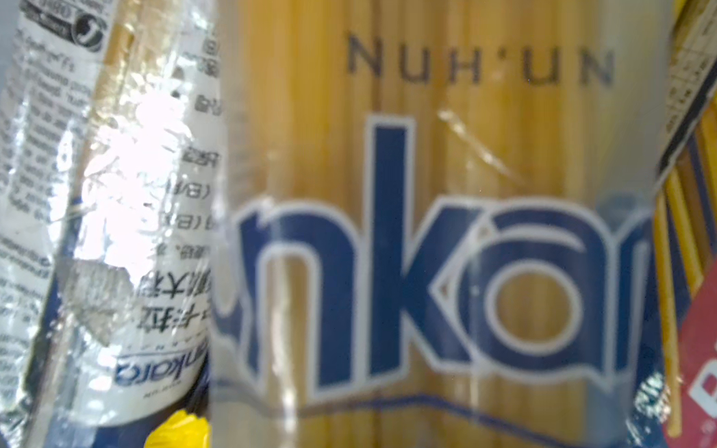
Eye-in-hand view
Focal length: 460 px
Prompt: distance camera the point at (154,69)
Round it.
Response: 0.10m from the camera.

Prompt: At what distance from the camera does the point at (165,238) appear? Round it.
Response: 0.12m.

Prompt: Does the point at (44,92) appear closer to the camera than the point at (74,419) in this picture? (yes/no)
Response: yes

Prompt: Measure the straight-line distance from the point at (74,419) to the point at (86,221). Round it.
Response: ~0.05m

